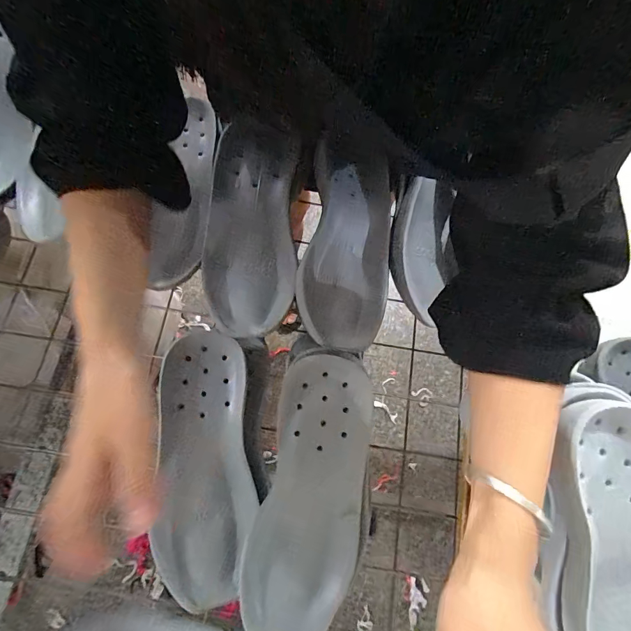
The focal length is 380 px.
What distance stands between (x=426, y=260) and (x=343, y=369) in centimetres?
18.9

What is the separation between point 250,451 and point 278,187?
30.8cm

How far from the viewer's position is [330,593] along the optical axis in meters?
0.376

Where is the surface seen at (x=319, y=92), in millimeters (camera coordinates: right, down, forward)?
(5, -249, 420)

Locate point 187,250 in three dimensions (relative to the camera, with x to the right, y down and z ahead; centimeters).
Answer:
(-16.3, -8.3, 48.0)

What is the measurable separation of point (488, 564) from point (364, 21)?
472mm

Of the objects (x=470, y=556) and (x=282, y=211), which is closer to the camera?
(x=470, y=556)

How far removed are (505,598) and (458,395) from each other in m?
0.308

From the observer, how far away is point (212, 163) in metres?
0.481

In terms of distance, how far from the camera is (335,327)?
0.409m

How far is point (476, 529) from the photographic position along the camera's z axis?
0.231 m

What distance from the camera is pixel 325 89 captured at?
417 millimetres

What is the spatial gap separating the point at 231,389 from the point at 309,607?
22.9 centimetres

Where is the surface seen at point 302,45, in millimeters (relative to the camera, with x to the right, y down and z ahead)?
(-14, -288, 400)

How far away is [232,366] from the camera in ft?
1.416

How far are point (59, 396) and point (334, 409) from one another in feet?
1.164

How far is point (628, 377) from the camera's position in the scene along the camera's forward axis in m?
0.459

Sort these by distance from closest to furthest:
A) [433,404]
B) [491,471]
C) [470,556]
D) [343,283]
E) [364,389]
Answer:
[470,556]
[491,471]
[364,389]
[343,283]
[433,404]

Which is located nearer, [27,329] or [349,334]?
[349,334]

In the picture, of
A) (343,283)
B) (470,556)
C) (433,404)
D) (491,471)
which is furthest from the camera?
(433,404)

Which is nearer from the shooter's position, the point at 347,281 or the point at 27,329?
the point at 347,281

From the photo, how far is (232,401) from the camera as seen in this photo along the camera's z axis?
0.419m

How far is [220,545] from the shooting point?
1.325 feet
